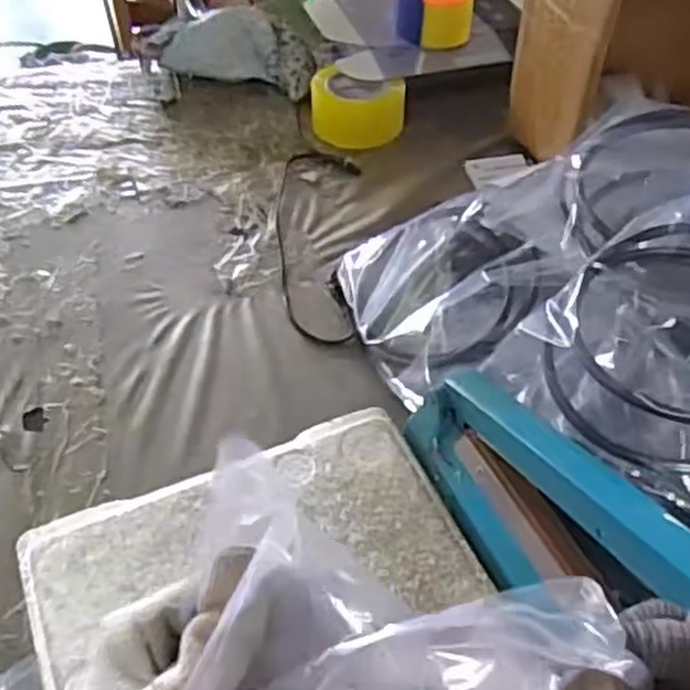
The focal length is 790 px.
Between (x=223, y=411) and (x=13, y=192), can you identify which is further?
(x=13, y=192)

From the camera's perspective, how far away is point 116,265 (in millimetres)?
855

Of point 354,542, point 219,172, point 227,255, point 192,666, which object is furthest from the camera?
point 219,172

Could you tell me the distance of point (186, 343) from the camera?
0.777m

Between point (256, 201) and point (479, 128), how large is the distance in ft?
0.972

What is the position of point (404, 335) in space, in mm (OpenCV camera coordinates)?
(55, -9, 724)

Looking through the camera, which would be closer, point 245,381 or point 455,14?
point 245,381

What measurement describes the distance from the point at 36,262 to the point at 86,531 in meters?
0.393

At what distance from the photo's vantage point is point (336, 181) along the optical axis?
3.142 ft

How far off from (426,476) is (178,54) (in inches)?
29.97

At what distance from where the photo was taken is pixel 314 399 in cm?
72.8

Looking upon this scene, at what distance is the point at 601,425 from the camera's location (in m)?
0.552

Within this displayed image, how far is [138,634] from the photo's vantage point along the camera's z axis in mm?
295

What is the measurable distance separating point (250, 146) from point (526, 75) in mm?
348

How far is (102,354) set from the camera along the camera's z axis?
0.766 m

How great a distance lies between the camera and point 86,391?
73.5cm

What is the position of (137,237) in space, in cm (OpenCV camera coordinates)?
(-22.7, -11.8, 88.4)

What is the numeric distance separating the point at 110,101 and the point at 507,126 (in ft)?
1.723

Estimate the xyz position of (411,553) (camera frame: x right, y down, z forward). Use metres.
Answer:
(0.046, 0.146, 0.553)

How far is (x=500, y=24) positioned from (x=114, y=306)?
690 mm

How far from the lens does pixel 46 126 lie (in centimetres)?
103.2

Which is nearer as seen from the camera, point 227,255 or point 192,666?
point 192,666

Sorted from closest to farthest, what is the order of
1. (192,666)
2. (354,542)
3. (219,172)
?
(192,666) < (354,542) < (219,172)
